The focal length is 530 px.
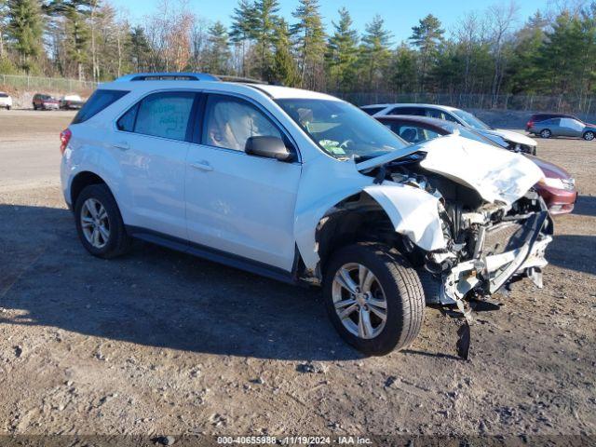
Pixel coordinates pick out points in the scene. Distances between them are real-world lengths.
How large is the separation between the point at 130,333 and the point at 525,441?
2.78 meters

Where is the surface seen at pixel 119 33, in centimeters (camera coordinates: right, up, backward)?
(-2605, 2781, -7756)

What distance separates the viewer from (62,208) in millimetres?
8234

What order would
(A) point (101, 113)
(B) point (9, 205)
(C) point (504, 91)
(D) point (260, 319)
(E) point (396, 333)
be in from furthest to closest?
(C) point (504, 91)
(B) point (9, 205)
(A) point (101, 113)
(D) point (260, 319)
(E) point (396, 333)

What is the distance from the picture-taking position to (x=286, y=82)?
6162cm

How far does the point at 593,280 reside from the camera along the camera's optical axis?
548 centimetres

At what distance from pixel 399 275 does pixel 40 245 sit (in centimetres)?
458

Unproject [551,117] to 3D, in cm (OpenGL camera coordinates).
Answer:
(1659, 691, -3472)

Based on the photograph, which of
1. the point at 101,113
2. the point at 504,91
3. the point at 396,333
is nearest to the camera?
the point at 396,333

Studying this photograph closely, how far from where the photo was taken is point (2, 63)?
6188 cm

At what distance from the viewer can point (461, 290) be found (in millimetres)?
3758

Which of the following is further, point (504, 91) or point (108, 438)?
point (504, 91)

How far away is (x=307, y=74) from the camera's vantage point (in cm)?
7756

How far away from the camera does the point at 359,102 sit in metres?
68.1

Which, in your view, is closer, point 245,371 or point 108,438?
point 108,438

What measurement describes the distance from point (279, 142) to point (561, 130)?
115 feet

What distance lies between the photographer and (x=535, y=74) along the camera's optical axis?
6075 cm

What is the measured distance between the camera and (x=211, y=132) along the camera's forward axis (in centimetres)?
478

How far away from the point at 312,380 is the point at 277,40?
76.7 metres

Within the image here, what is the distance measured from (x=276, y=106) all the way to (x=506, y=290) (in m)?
2.40

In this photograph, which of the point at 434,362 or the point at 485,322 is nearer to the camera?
the point at 434,362

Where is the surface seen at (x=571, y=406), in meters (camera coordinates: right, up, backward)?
(1.67, -1.12, -3.24)

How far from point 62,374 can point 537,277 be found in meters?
3.78
